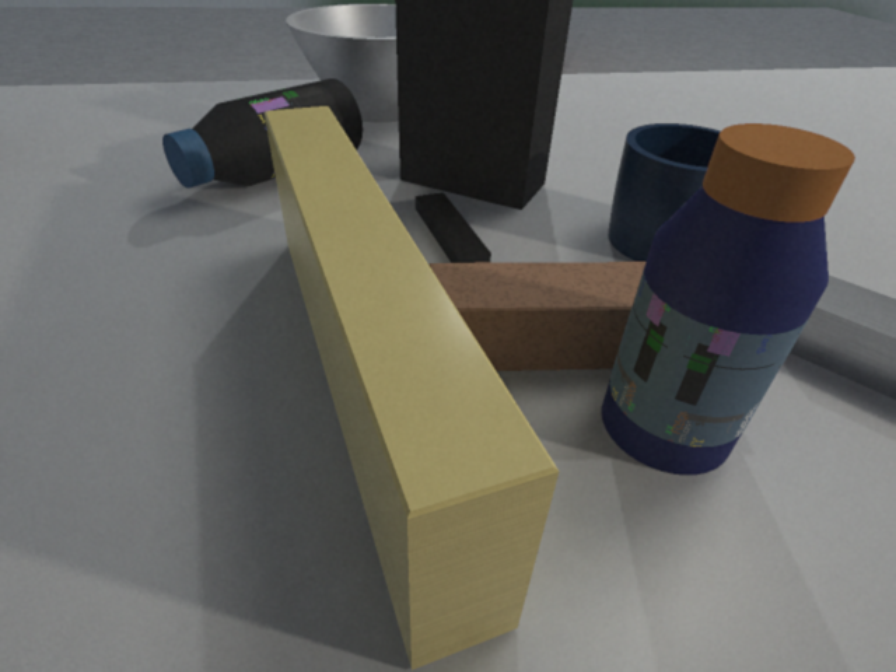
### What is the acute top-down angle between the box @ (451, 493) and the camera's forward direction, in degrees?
22

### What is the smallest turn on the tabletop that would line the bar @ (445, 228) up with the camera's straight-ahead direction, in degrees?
21

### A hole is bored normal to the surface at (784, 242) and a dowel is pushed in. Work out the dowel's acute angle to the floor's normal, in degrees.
64

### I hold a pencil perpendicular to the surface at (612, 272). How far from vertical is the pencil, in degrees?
0

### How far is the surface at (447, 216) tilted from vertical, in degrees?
90

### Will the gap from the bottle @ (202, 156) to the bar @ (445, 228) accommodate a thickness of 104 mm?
no

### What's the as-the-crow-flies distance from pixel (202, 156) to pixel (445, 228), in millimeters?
140

